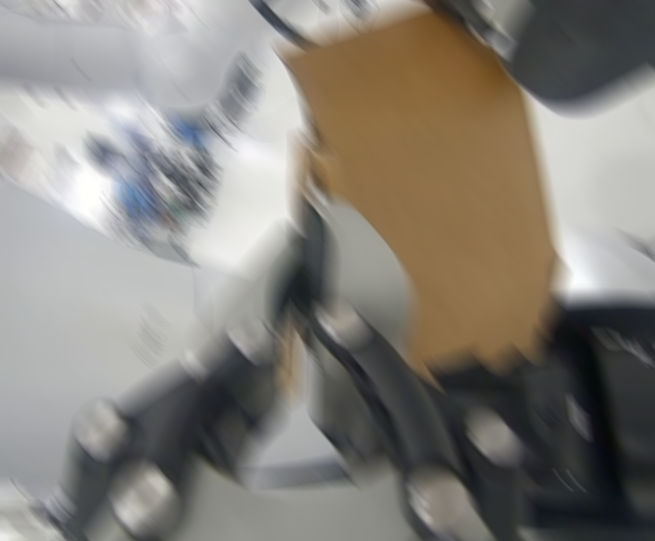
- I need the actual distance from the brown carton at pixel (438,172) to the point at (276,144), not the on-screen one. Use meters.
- 3.412 m
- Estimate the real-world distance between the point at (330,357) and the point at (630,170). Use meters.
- 1.023 m
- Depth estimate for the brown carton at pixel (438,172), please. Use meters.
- 0.123 m
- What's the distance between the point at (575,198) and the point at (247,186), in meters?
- 3.148 m
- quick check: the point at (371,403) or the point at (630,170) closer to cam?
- the point at (371,403)
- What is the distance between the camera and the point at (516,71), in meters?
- 0.129 m
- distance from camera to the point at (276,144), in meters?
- 3.348 m
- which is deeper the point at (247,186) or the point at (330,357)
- the point at (247,186)
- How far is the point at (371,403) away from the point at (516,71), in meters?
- 0.114 m
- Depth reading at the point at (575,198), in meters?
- 0.961 m
